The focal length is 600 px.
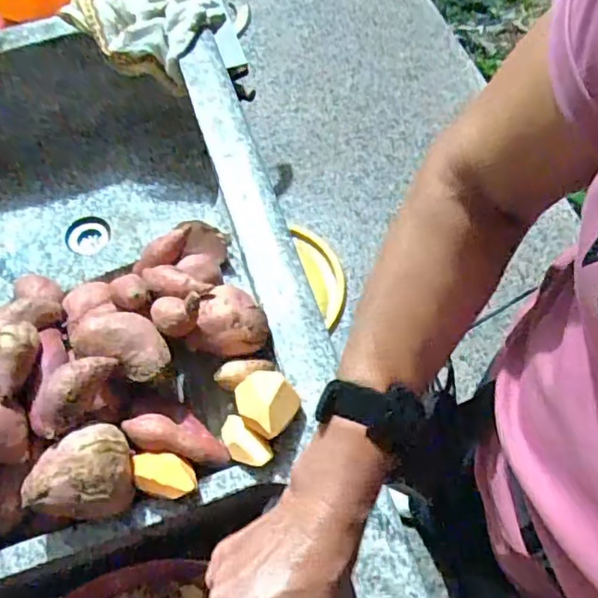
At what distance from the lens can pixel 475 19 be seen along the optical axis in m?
2.25

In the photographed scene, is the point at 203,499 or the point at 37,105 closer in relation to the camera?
the point at 203,499

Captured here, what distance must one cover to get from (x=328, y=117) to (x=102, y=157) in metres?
0.92

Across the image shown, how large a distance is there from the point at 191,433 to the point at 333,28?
162.3 centimetres

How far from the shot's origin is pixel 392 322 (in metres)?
0.35

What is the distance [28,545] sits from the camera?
54.1 centimetres

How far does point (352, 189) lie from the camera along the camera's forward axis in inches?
63.94

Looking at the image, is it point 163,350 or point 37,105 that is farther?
point 37,105

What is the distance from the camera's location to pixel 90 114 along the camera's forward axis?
928 millimetres

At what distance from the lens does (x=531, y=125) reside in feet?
1.04

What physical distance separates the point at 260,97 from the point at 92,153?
3.033 feet

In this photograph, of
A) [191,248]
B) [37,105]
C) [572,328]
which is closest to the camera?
[572,328]

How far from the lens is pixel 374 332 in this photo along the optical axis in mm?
358

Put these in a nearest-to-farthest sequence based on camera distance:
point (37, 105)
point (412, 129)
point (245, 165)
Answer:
point (245, 165), point (37, 105), point (412, 129)

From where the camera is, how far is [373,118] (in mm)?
1720

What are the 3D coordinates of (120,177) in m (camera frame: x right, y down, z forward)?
(-0.290, -0.199, 0.981)

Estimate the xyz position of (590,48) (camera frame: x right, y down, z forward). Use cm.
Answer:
(11.9, -10.2, 23.8)

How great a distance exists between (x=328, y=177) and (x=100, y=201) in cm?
81.1

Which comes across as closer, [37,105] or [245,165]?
[245,165]

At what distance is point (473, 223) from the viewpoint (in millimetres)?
353

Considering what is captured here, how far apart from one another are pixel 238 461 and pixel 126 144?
605mm

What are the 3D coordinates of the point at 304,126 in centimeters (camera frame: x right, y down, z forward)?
(1.8, -50.8, 174.8)

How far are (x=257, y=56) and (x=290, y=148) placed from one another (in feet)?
1.16
